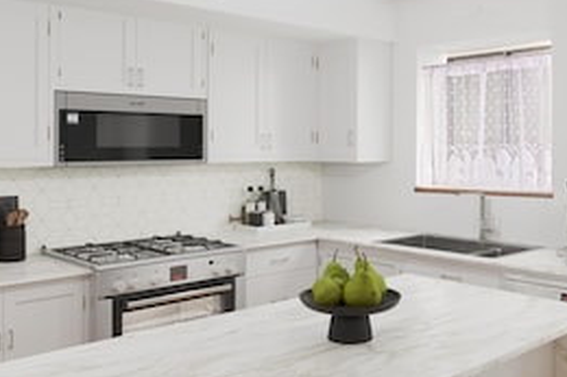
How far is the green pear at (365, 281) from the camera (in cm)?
189.4
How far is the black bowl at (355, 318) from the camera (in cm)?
194.5
